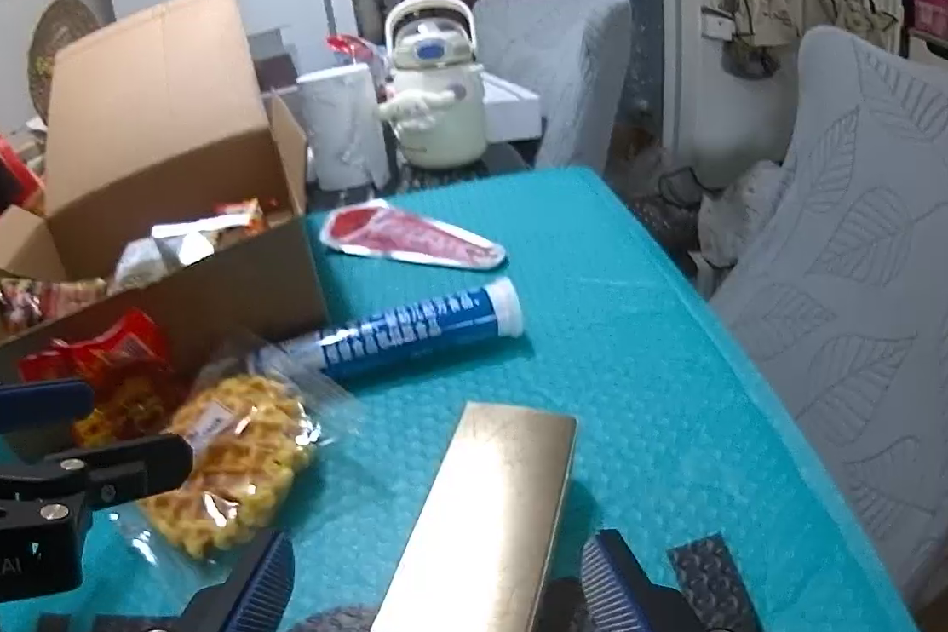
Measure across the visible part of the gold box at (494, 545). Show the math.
Real size ≈ 4.4 cm
Edges: (414, 525), (551, 560)
Size in the image = √((551 − 414)² + (560 − 525)²) = 141 px
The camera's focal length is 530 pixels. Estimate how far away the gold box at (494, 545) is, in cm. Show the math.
Distance from the camera = focal length × real size ÷ size in the image = 530 × 4.4 ÷ 141 = 16.5 cm
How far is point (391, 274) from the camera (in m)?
0.352
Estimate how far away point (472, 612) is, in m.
0.141
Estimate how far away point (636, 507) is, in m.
0.197
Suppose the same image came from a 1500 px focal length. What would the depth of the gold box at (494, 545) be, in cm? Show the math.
Distance from the camera = focal length × real size ÷ size in the image = 1500 × 4.4 ÷ 141 = 46.8 cm
